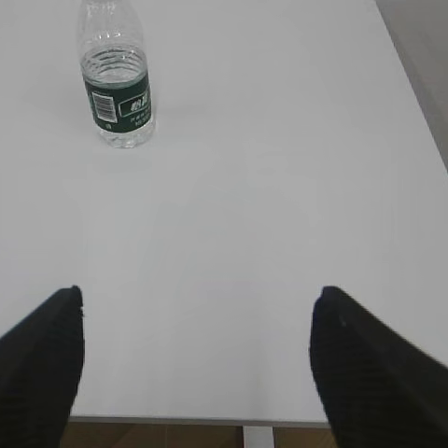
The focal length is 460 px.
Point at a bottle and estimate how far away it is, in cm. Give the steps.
Position in the image: (118, 77)
Edge pixels: (82, 77), (147, 69)
Span in pixels = sqrt((147 - 82)^2 + (77 - 69)^2) = 65 px
Real span: about 5.7 cm
Distance = focal length * real span / span in pixels = 460 * 5.7 / 65 = 40.3 cm
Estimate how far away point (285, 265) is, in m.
0.373
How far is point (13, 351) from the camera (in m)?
0.084
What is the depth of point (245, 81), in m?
0.524
